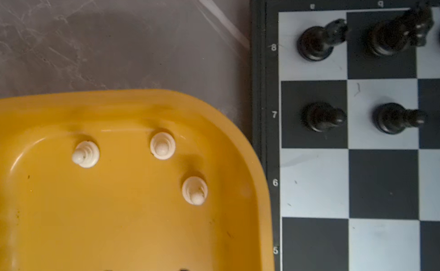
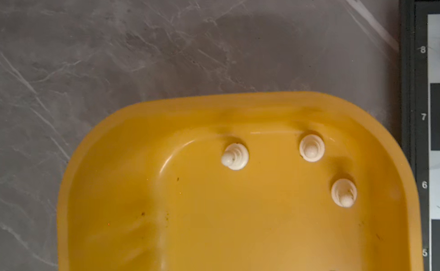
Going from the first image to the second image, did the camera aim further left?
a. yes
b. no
a.
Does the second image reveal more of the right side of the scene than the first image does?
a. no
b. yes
a.
